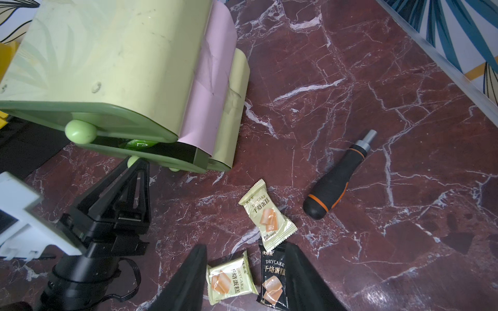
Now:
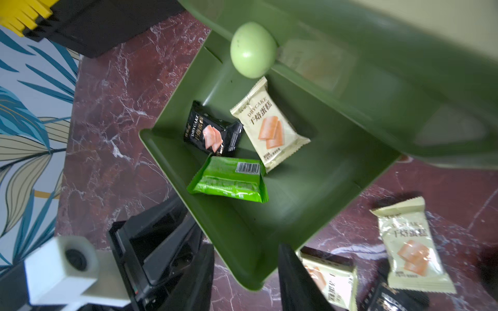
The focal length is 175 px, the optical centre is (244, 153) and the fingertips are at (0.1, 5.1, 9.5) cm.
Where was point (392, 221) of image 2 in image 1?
[251, 203]
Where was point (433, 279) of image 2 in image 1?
[283, 228]
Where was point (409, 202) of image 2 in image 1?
[256, 185]
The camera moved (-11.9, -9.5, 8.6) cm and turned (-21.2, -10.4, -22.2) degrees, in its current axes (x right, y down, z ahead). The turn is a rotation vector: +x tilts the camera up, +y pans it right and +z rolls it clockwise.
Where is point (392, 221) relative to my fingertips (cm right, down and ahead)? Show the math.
Same point in image 1: (251, 203)
Lens distortion: small
Without the rotation = (251, 203) rotated by (21.2, 10.4, 22.2) degrees = (275, 144)
Disparity in x = 275 - 392 = -117 px
Pixels from centre = 275 - 244 = 31 px
Depth = (focal length * move right - pixels from centre * move ahead) / disparity = (175 * (-11.9) - 31 * 8.6) / (-117) = (-2082.5 - 266.6) / (-117) = -2349.1 / (-117) = 20.1 cm
Right of the camera ~ 17.0 cm
Down from the camera ~ 7.4 cm
From the fingertips = (right, down, depth) - fingertips = (17.0, 7.4, 20.1) - (0.1, 5.1, 9.5) = (16.9, 2.3, 10.6) cm
Would closing now pinch that exact spot? no
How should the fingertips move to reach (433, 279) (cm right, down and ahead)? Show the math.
Same point in image 1: (283, 228)
Lens distortion: small
Without the rotation = (283, 228) rotated by (21.2, 10.4, 22.2) degrees = (294, 176)
Disparity in x = 294 - 433 = -139 px
Pixels from centre = 294 - 244 = 50 px
Depth = (focal length * move right - pixels from centre * move ahead) / disparity = (175 * (-11.9) - 50 * 8.6) / (-139) = (-2082.5 - 430) / (-139) = -2512.5 / (-139) = 18.1 cm
Right of the camera ~ 19.5 cm
Down from the camera ~ 12.2 cm
From the fingertips = (right, down, depth) - fingertips = (19.5, 12.2, 18.1) - (0.1, 5.1, 9.5) = (19.4, 7.1, 8.6) cm
Would closing now pinch that exact spot? no
